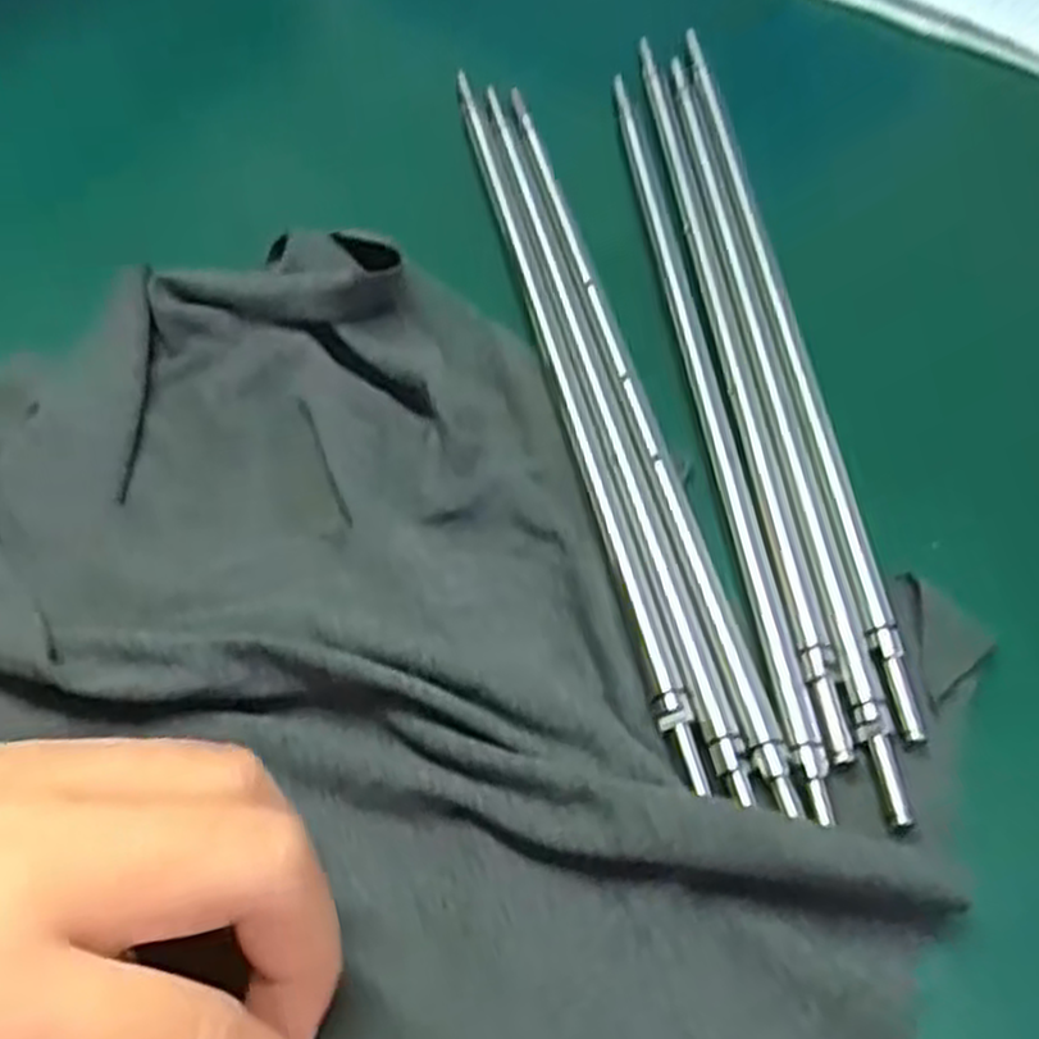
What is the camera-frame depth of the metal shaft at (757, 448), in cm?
28.5
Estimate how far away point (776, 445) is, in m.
0.273
